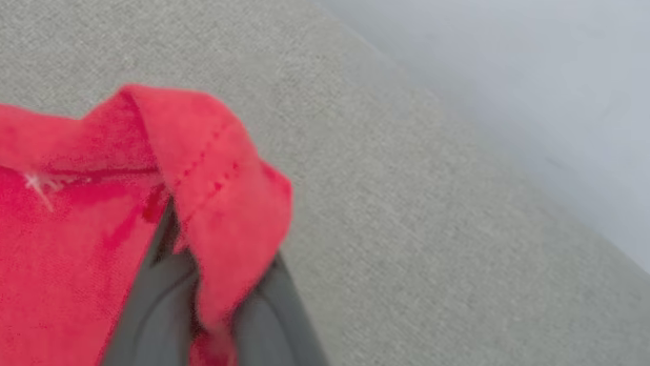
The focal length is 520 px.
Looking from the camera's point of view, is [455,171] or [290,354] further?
[455,171]

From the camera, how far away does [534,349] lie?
32.8 cm

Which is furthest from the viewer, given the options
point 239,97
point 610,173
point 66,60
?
point 610,173

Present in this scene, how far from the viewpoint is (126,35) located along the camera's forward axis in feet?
0.908

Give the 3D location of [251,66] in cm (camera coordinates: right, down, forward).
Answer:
(-4.4, -7.1, 30.9)

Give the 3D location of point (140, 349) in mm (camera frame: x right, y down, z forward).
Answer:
(-23, 21, 63)

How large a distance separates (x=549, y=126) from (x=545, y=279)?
0.219m

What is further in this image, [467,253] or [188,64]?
[467,253]

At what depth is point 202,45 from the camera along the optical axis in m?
0.298

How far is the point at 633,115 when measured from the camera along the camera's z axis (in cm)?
48.3

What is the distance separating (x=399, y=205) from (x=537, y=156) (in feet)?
0.955

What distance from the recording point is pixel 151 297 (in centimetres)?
7.0

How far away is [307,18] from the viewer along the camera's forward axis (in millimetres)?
355

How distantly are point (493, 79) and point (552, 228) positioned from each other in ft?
0.615

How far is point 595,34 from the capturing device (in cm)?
44.7

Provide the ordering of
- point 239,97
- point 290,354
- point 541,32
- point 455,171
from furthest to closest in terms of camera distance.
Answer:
point 541,32
point 455,171
point 239,97
point 290,354

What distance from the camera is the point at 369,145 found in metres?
0.327

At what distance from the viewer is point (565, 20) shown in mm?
448

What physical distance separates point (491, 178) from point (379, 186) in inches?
3.56

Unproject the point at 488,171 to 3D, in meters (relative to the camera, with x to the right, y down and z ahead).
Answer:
(0.104, -0.008, 0.369)

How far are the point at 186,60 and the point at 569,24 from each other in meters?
0.319

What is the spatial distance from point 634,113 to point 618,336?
0.671 ft
